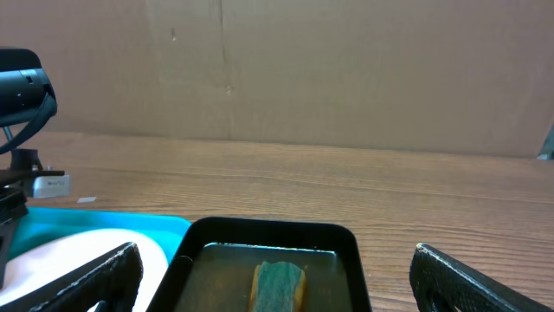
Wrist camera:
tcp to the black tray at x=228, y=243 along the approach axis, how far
about 19.3 centimeters
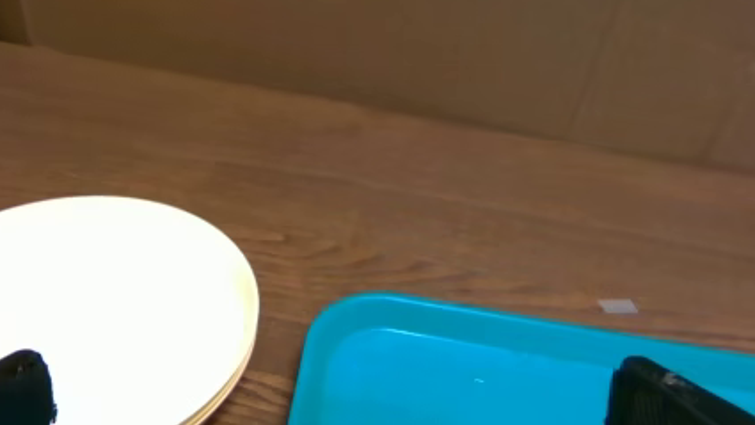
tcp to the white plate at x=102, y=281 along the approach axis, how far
about 20.3 centimeters
